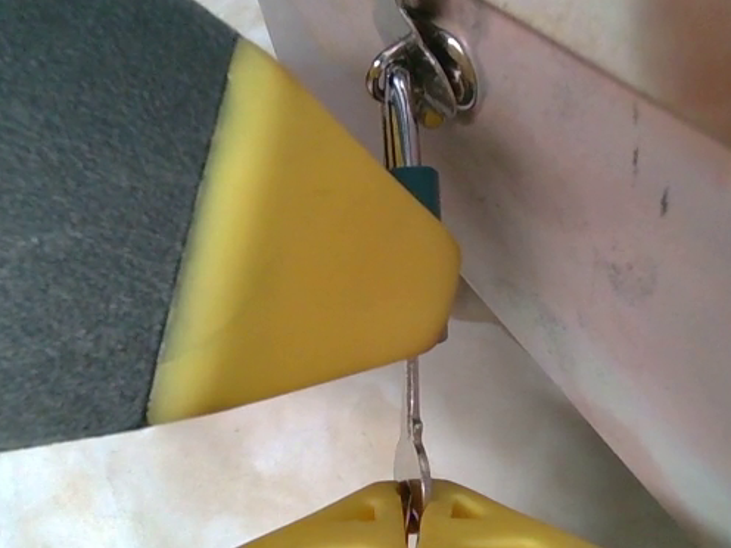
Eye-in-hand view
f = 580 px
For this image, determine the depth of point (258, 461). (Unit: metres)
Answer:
0.159 metres, roughly.
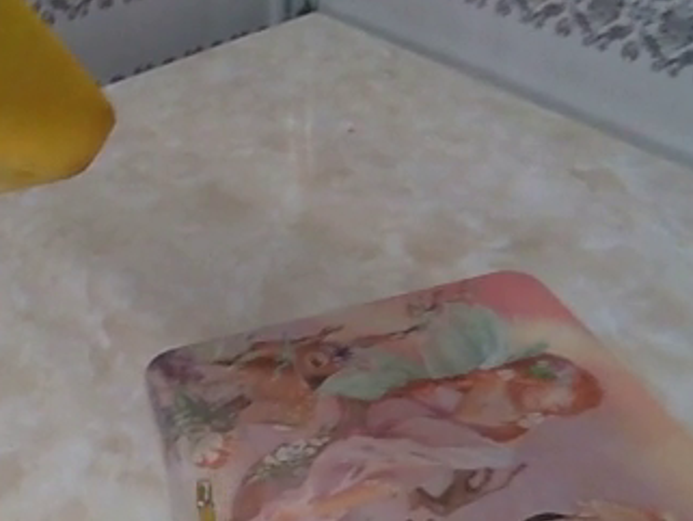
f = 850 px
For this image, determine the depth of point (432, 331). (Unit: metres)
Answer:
0.358 metres, roughly.
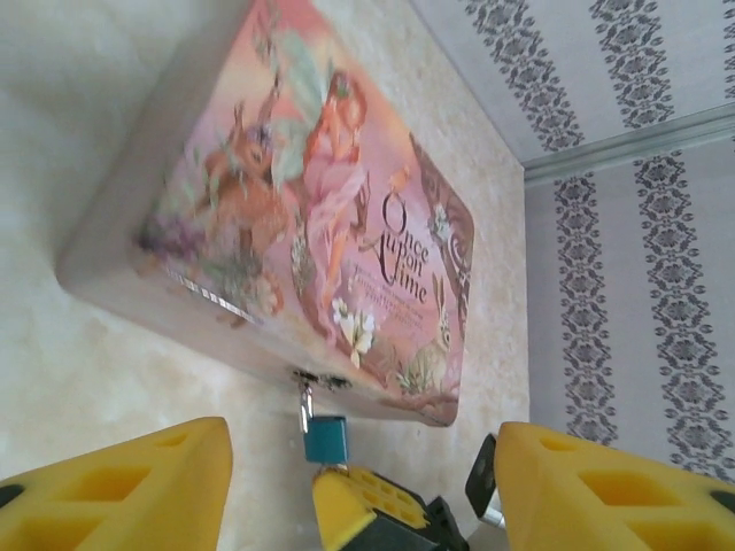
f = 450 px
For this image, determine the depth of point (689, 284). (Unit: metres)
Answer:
0.671 metres, roughly.
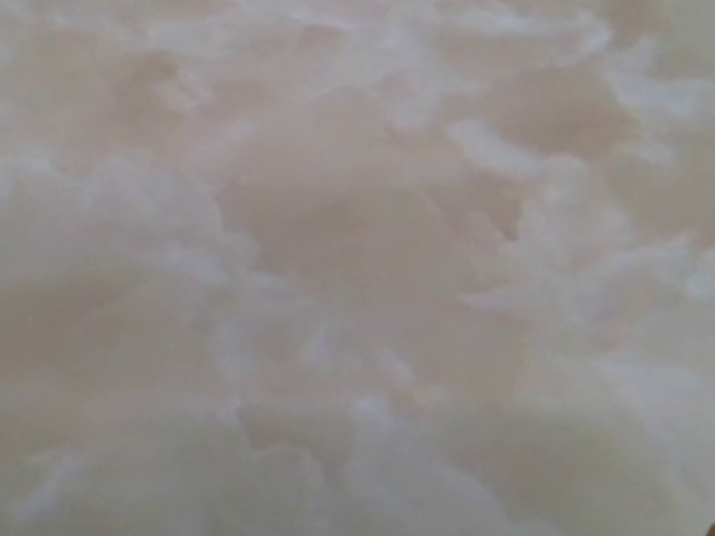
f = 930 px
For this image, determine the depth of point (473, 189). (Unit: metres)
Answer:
0.229 metres, roughly.
